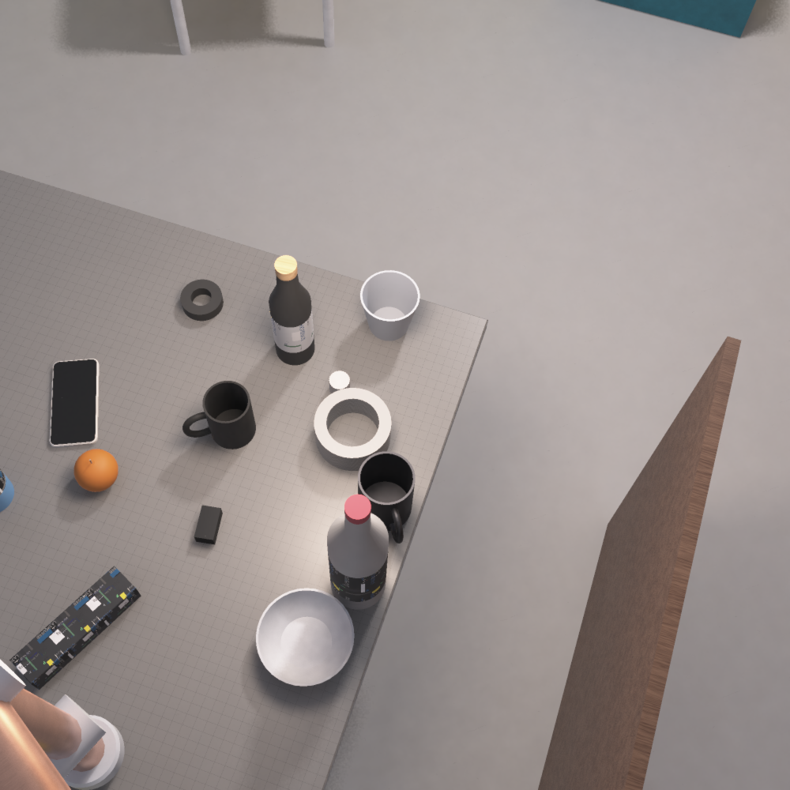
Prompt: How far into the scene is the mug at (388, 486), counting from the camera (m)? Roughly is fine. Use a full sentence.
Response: The camera is separated from the mug at (388, 486) by 1.5 metres.

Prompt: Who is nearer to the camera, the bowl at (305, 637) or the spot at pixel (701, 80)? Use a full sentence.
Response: Of the two, the bowl at (305, 637) and the spot at pixel (701, 80), the one nearest the camera is the bowl at (305, 637).

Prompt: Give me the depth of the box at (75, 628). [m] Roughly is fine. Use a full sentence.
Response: The camera sees the box at (75, 628) at a depth of 1.4 metres.

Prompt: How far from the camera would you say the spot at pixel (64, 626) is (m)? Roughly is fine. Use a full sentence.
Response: Along the camera's viewing axis, the spot at pixel (64, 626) is 1.4 metres out.

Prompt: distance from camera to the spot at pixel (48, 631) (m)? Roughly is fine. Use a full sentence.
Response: Seen from the camera, the spot at pixel (48, 631) lies at a depth of 1.4 metres.

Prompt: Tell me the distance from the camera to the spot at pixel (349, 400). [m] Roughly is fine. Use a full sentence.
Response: The distance between the lens and the spot at pixel (349, 400) is 1.5 metres.

